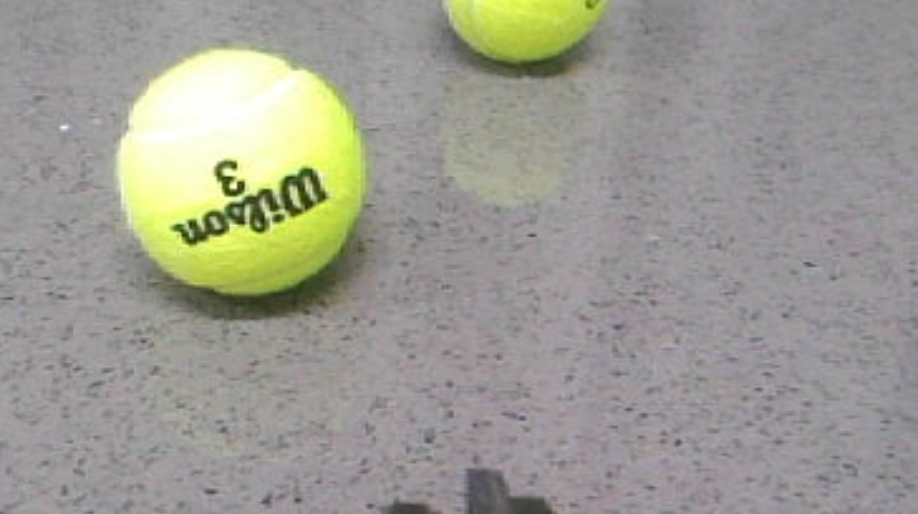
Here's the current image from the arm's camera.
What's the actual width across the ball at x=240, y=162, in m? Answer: 0.063 meters.
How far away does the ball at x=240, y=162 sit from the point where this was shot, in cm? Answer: 31.4 centimeters.
